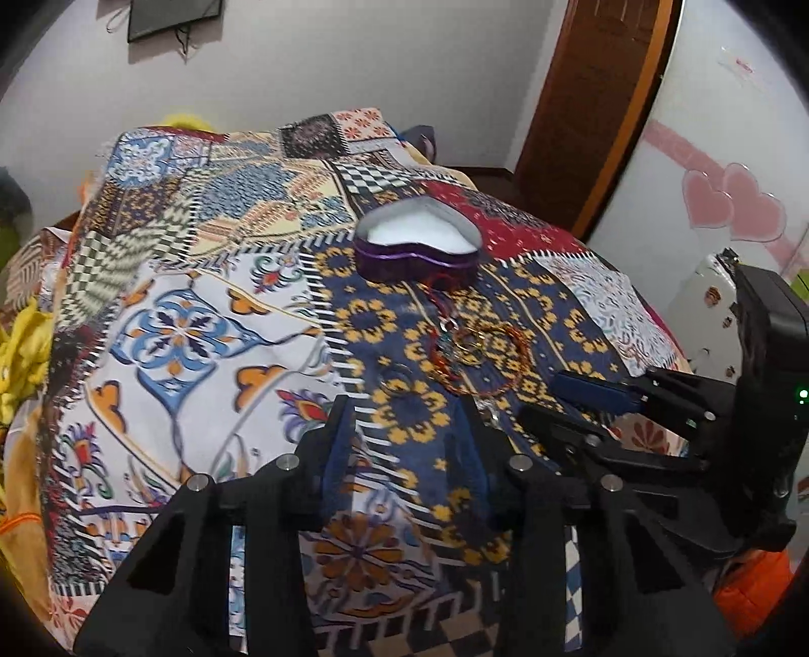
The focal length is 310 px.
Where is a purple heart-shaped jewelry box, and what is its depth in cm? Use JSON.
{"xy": [405, 259], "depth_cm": 22.4}
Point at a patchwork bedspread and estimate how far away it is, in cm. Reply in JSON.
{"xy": [217, 316], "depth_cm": 18.1}
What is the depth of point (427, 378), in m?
0.18
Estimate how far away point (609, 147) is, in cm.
126.5
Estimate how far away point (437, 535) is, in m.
0.11
